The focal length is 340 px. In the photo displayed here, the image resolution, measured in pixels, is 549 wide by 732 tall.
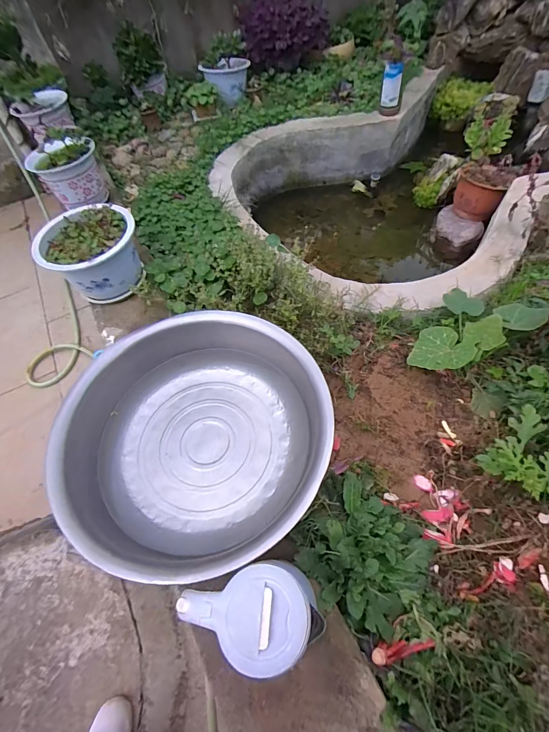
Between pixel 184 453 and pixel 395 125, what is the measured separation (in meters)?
1.797

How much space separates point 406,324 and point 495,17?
79.00 inches

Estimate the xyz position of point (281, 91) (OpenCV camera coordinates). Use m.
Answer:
(0.037, -1.477, 1.820)

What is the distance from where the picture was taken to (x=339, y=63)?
1866 millimetres

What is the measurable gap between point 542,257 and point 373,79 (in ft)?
4.910

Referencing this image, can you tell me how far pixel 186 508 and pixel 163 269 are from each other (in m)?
0.682

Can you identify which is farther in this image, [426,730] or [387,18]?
[387,18]

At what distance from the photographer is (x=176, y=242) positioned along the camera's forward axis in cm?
117.5

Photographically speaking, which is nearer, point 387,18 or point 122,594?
point 122,594

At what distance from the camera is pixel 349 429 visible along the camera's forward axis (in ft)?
2.819

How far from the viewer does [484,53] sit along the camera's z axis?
71.83 inches

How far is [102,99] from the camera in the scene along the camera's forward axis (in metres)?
1.752

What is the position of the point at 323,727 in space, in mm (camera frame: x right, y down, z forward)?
(76, 562, 526)

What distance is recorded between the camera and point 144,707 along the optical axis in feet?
2.525

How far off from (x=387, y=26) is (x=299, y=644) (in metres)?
2.703

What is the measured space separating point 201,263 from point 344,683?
982mm

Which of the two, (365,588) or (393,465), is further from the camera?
(393,465)

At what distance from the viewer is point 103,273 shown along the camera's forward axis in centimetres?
93.7

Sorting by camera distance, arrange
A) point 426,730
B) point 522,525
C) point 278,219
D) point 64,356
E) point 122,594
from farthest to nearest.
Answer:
point 278,219 → point 64,356 → point 122,594 → point 522,525 → point 426,730

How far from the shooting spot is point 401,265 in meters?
1.554

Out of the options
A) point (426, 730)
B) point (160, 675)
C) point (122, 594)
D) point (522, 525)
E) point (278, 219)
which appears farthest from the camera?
point (278, 219)

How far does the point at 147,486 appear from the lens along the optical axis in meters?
0.725

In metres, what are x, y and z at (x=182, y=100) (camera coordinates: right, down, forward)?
(-0.488, -1.411, 1.799)
